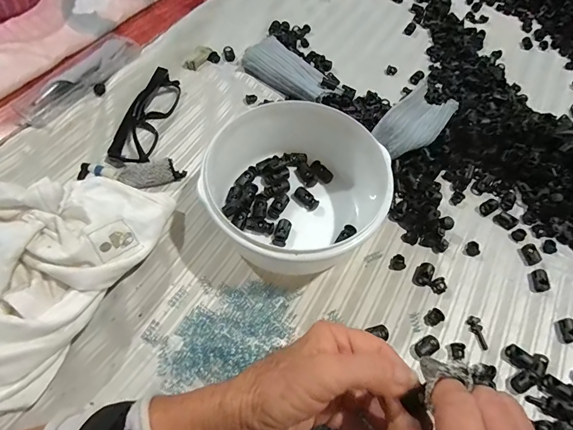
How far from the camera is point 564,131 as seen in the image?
0.394m

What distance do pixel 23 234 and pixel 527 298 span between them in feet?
1.451

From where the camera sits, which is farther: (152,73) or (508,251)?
(152,73)

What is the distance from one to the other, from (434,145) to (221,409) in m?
0.333

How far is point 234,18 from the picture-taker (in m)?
0.535

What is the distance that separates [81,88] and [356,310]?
1.287ft

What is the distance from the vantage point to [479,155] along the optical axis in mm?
400

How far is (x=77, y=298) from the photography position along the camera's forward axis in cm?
29.1

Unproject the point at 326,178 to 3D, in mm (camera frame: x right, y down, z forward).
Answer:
(43, -40, 386)

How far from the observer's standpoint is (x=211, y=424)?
0.707ft

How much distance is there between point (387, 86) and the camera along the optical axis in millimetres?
480

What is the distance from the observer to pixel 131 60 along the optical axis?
1.517ft

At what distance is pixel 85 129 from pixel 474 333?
0.448m

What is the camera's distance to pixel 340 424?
0.845ft

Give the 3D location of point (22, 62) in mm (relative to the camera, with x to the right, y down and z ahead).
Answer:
(-337, -195, 476)

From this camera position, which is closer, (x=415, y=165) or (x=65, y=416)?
(x=65, y=416)

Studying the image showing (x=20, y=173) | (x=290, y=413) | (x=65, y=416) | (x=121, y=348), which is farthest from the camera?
(x=20, y=173)

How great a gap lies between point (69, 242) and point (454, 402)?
0.292m

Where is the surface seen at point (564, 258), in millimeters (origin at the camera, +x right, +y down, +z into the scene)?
(286, 45, 364)

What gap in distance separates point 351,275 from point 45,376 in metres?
0.253

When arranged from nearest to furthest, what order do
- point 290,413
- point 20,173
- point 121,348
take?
1. point 290,413
2. point 121,348
3. point 20,173

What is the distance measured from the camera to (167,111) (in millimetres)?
441

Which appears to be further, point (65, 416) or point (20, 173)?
point (20, 173)
